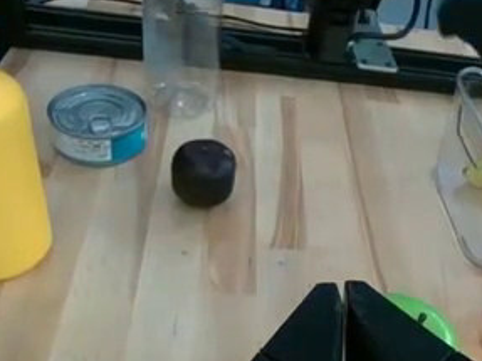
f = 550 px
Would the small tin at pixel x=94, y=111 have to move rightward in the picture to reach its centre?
yes

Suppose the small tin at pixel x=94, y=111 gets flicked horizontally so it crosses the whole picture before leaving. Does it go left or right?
right

